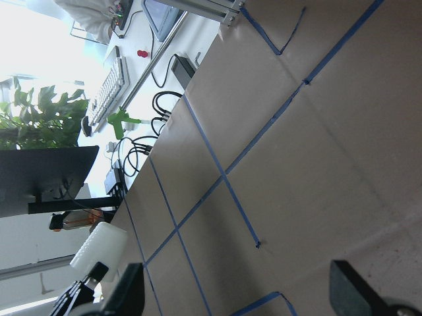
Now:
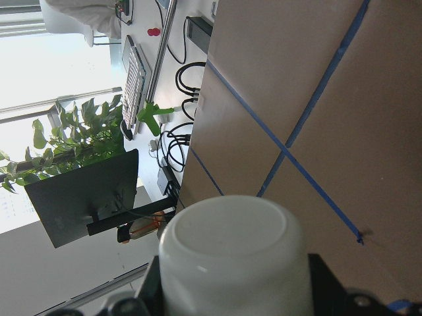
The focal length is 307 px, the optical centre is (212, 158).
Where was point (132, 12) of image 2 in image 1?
[126, 29]
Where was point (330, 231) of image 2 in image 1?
[240, 239]
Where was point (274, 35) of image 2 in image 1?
[236, 95]
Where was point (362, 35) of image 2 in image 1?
[286, 115]
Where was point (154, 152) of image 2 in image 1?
[109, 153]
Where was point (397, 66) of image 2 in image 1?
[299, 139]
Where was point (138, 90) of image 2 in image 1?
[111, 95]
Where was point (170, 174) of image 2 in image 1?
[119, 177]
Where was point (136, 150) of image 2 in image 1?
[97, 147]
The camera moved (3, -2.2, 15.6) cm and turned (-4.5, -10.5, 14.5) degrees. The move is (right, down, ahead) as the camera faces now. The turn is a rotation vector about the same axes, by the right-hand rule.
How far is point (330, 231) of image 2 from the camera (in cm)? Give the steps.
In image 1: (240, 239)
Lens distortion: small
Corrected for the turn = (240, 239) rotated by (4.5, 10.5, -14.5) degrees = (314, 200)
Disparity in y = 200 - 231 = -31 px
Pixels from centre = 200 - 158 = 42 px
Depth = (focal length × move down - pixels from centre × move ahead) / disparity = (307 × (-2.2) - 42 × 15.6) / (-31) = (-675.4 - 655.2) / (-31) = -1330.6 / (-31) = 42.9 cm
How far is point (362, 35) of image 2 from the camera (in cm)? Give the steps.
In image 1: (286, 115)
Lens distortion: small
Corrected for the turn = (286, 115) rotated by (4.5, 10.5, -14.5) degrees = (332, 61)
Disparity in x = 332 - 362 = -30 px
Pixels from centre = 332 - 212 = 120 px
Depth = (focal length × move right - pixels from centre × move ahead) / disparity = (307 × 3 - 120 × 15.6) / (-30) = (921 - 1872) / (-30) = -951 / (-30) = 31.7 cm
